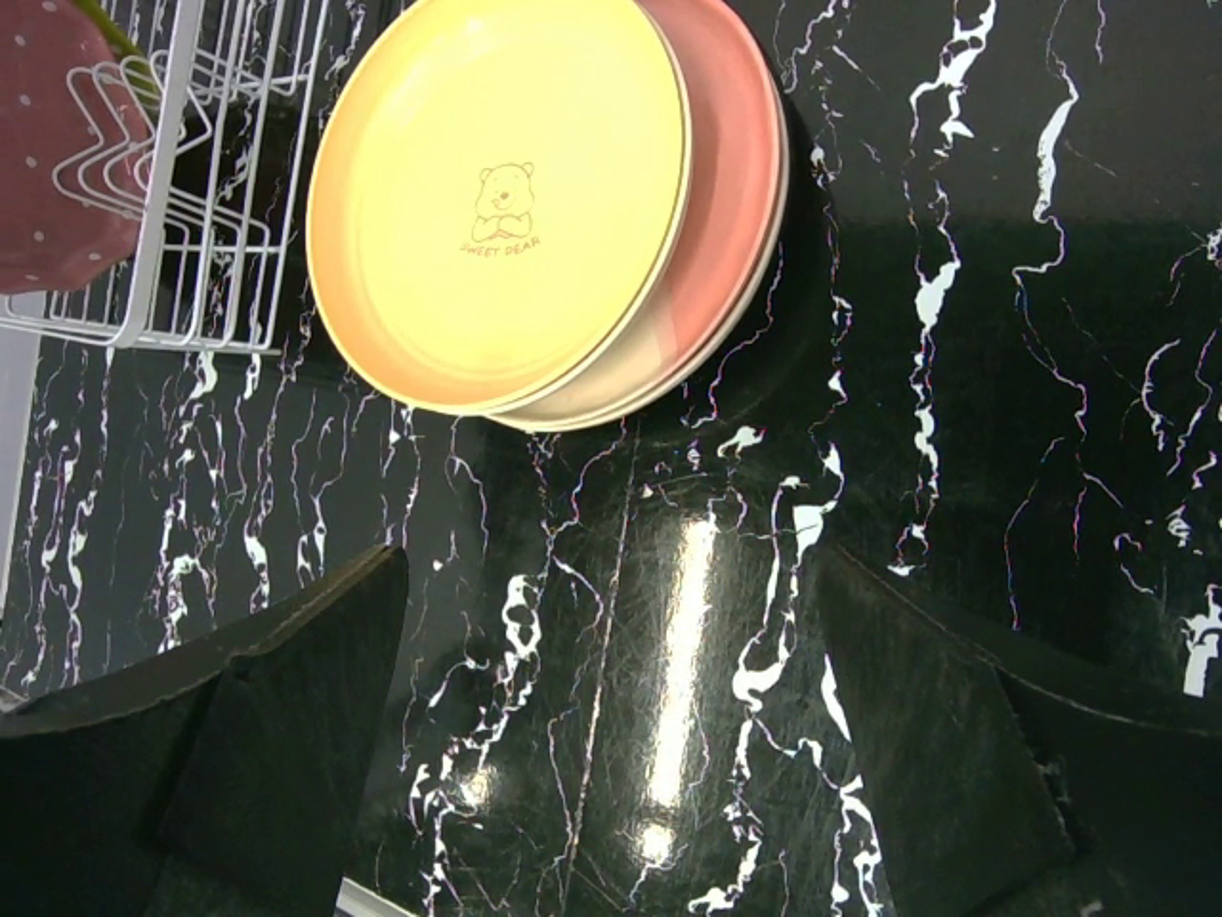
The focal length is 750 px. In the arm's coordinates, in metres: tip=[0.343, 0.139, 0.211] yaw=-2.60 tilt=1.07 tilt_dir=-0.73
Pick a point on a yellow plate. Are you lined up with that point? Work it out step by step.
Yellow plate: pixel (499, 190)
Where the gripper would land if it went straight down: (830, 559)
Gap right in the picture ≈ -0.132 m
Gap up in the picture ≈ 0.172 m
Picture right, in the arm's axes = (cos(yaw), sin(yaw)) = (cos(-2.60), sin(-2.60)) = (-0.857, -0.516)
Picture up, in the arm's axes = (-sin(yaw), cos(yaw)) = (0.516, -0.857)
Move = gap right · picture right + gap up · picture up = -0.132 · (-0.857, -0.516) + 0.172 · (0.516, -0.857) = (0.202, -0.079) m
New position = tip + move = (0.343, 0.139) + (0.202, -0.079) = (0.545, 0.060) m
Length of the move = √(0.202² + (-0.079)²) = 0.217 m
Lined up (within 0.02 m)? 0.217 ≥ 0.02, so no
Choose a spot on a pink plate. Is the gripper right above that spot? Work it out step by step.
Pink plate: pixel (736, 119)
Where the gripper would land if it went straight down: (830, 559)
Gap right in the picture ≈ -0.018 m
Gap up in the picture ≈ 0.176 m
Picture right, in the arm's axes = (cos(yaw), sin(yaw)) = (cos(-2.60), sin(-2.60)) = (-0.857, -0.516)
Picture up, in the arm's axes = (-sin(yaw), cos(yaw)) = (0.516, -0.857)
Move = gap right · picture right + gap up · picture up = -0.018 · (-0.857, -0.516) + 0.176 · (0.516, -0.857) = (0.106, -0.142) m
New position = tip + move = (0.343, 0.139) + (0.106, -0.142) = (0.449, -0.003) m
Length of the move = √(0.106² + (-0.142)²) = 0.177 m
Lined up (within 0.02 m)? 0.177 ≥ 0.02, so no
